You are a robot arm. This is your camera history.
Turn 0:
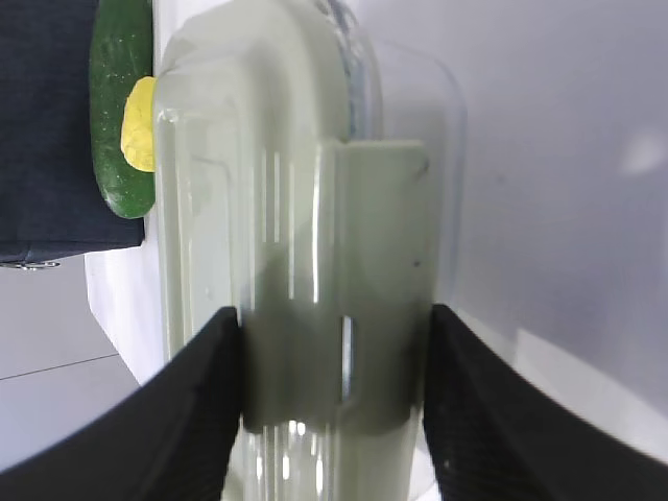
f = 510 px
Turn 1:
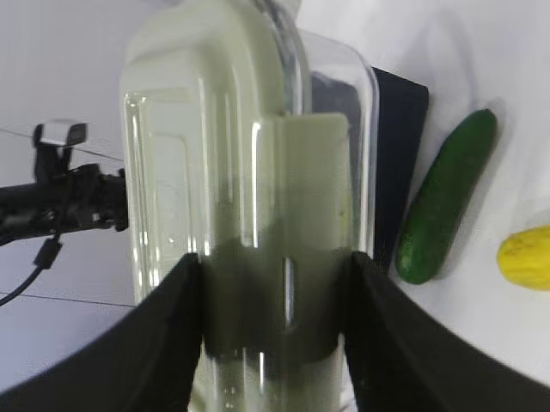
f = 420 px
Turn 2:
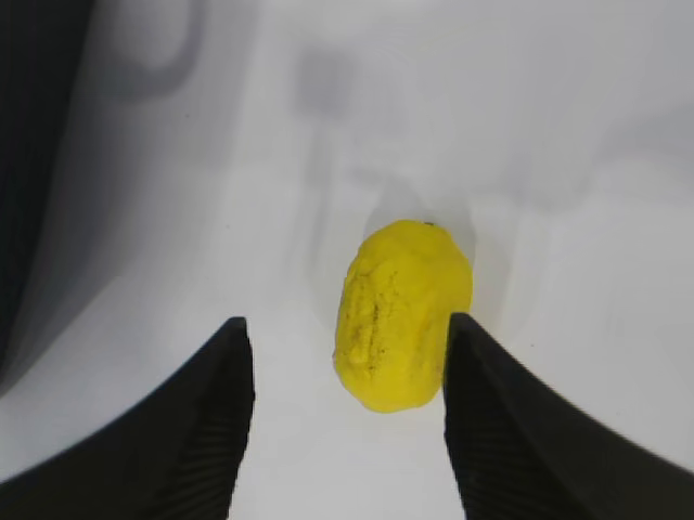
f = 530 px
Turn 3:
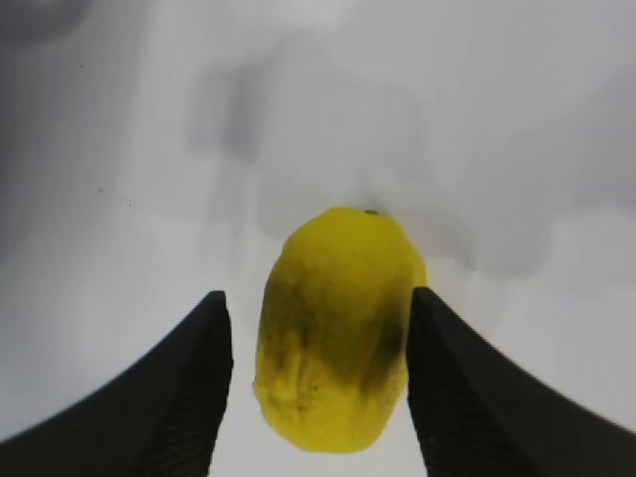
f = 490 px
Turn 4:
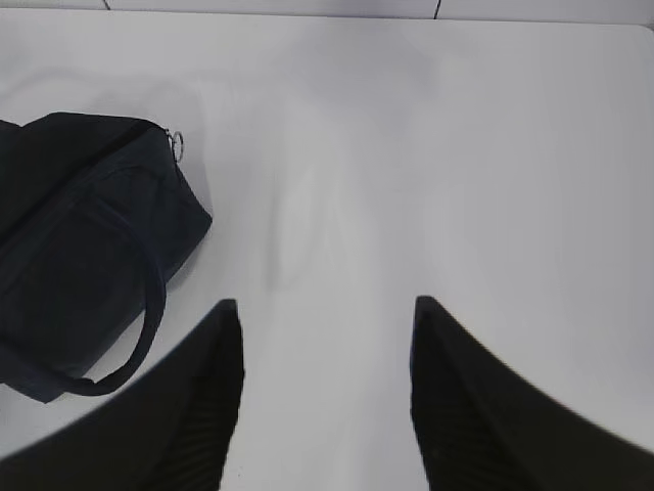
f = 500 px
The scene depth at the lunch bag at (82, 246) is 36cm.
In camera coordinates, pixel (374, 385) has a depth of 50cm.
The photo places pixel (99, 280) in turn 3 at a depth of 18cm.
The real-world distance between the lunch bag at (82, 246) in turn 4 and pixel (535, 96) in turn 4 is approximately 52cm.
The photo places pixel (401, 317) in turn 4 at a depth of 52cm.
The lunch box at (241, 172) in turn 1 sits 9cm from the camera.
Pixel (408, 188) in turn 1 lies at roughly 42cm from the camera.
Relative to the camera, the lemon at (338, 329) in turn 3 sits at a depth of 11cm.
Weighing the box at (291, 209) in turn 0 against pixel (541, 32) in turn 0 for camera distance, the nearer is the box at (291, 209) in turn 0.
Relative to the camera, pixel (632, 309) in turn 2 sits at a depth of 19cm.
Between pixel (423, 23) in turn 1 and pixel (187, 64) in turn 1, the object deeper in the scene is pixel (423, 23) in turn 1.
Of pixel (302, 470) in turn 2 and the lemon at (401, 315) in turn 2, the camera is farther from pixel (302, 470) in turn 2.
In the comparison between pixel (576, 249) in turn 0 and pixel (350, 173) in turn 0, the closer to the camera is pixel (350, 173) in turn 0.
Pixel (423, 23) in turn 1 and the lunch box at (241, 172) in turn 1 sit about 49cm from each other.
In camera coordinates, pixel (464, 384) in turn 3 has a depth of 8cm.
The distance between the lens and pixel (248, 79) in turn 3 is 17cm.
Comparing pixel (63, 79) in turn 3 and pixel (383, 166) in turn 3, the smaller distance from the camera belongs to pixel (383, 166) in turn 3.
